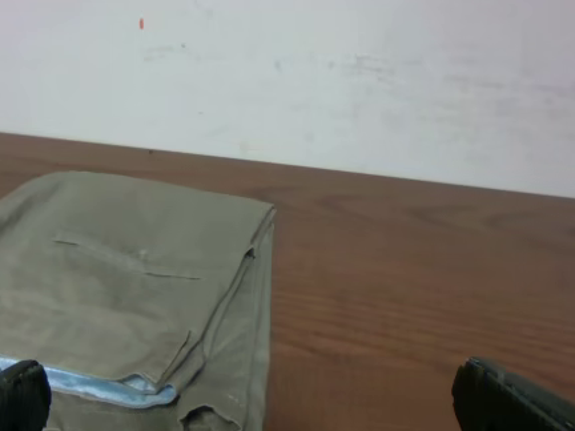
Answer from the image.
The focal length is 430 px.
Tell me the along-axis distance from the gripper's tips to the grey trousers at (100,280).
It's 20.7 centimetres.
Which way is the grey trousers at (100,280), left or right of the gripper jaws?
Left, no doubt.
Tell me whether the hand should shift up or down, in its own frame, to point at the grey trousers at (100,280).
Move the gripper down.
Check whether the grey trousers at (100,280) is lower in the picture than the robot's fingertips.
No.
